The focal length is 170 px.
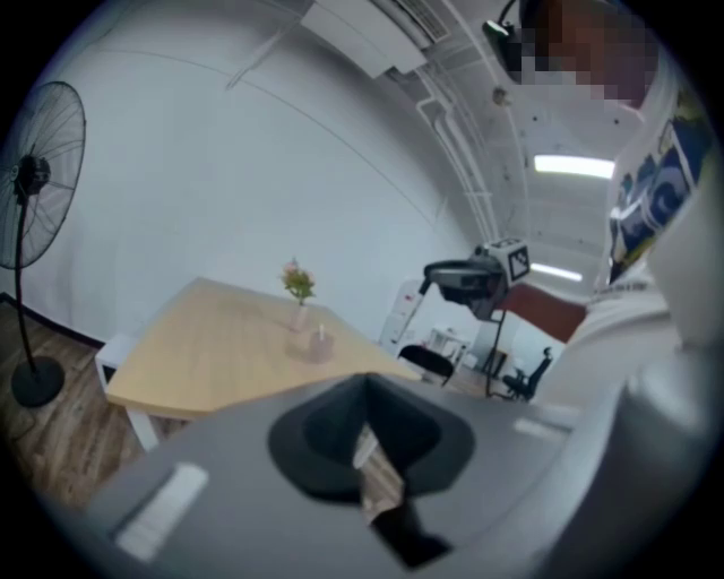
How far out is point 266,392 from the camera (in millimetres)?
333

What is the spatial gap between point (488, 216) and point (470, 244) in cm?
84.9

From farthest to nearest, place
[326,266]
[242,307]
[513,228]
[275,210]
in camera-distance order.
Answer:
[513,228], [326,266], [275,210], [242,307]

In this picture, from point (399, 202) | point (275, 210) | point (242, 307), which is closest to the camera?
point (242, 307)

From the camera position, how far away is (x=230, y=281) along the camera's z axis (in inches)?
38.35

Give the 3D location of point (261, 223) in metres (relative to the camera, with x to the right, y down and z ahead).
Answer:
(-0.682, -0.442, 1.009)

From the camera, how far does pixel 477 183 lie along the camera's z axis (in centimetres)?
164.4

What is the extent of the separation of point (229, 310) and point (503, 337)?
5.198m

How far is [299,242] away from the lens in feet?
3.918

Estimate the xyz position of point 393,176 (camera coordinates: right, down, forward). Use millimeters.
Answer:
(302, -1139, 1540)

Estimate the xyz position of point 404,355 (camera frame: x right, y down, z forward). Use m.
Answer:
(0.313, 0.511, 1.233)

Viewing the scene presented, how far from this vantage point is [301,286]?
2.289ft

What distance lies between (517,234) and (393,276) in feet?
12.121

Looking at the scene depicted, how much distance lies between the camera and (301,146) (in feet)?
3.254

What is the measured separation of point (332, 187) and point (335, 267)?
65.8 cm

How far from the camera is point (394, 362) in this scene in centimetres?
78.8

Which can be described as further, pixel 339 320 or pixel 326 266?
pixel 326 266

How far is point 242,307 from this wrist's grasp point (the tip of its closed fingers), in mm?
882

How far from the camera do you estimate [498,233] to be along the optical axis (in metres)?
2.352

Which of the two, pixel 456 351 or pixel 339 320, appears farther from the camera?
pixel 456 351

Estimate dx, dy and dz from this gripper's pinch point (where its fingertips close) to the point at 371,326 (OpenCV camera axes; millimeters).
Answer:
(84, 364, 1757)

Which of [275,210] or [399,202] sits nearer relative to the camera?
[275,210]

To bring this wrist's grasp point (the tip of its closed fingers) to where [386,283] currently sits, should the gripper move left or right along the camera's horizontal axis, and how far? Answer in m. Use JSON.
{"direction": "right", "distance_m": 0.241}

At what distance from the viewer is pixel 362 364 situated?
0.658 m

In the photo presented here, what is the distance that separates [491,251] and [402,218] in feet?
5.402

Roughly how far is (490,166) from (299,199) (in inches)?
116.32

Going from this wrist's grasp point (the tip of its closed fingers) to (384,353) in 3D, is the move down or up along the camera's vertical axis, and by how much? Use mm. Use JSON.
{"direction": "down", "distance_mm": 291}
